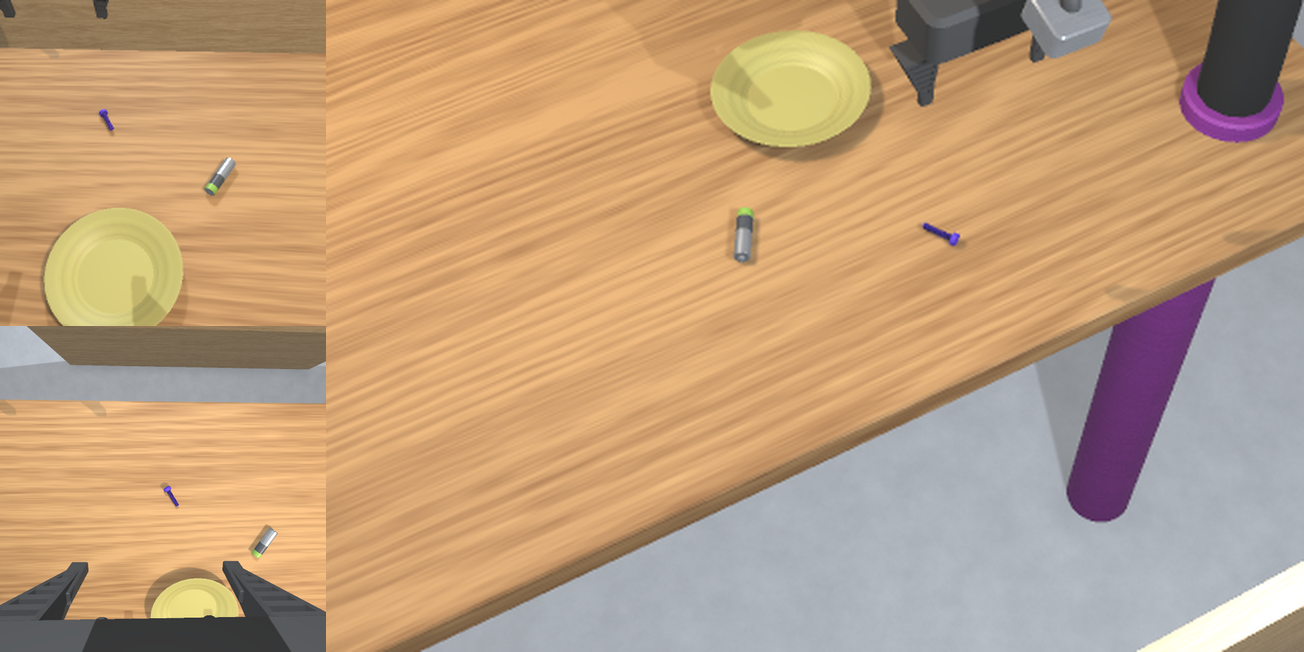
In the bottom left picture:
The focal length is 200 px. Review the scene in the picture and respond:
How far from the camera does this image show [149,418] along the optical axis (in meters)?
0.279

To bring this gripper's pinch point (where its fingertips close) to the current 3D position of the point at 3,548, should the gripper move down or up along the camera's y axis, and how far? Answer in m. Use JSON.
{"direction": "down", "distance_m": 0.043}

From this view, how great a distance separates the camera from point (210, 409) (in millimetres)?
280

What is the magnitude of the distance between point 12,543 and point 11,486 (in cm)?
9.3

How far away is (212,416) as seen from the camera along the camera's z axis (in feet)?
0.925

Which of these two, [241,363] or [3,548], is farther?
[241,363]

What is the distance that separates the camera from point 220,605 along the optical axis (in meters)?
0.349

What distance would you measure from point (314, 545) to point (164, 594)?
26.4 cm

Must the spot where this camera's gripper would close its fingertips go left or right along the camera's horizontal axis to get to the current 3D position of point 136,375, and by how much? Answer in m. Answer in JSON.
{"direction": "left", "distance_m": 0.126}

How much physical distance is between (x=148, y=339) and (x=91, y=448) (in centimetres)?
64.6

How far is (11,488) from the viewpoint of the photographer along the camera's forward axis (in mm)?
295

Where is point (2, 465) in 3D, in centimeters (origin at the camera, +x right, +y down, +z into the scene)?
(-22.9, -3.4, 28.7)

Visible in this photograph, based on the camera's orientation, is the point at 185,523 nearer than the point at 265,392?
Yes

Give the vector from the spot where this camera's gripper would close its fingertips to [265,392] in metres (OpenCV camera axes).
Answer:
(0.530, -0.546, 0.897)

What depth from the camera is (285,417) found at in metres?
0.286

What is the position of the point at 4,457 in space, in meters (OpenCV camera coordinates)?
(-0.225, -0.045, 0.285)

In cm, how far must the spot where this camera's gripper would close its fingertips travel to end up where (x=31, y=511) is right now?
26.2

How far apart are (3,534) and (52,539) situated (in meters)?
0.073

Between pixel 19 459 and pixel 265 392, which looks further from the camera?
pixel 265 392

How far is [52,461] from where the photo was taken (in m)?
0.288

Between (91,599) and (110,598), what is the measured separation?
33 mm

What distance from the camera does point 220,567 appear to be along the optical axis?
1.115ft

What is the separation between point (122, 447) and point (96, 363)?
0.885 meters

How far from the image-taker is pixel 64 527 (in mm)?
313

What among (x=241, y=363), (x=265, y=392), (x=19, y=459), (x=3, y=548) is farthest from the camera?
(x=265, y=392)

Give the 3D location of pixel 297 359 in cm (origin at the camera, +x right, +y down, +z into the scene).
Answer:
(59.9, -57.4, 89.3)

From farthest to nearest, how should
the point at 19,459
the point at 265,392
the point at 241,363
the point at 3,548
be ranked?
1. the point at 265,392
2. the point at 241,363
3. the point at 3,548
4. the point at 19,459
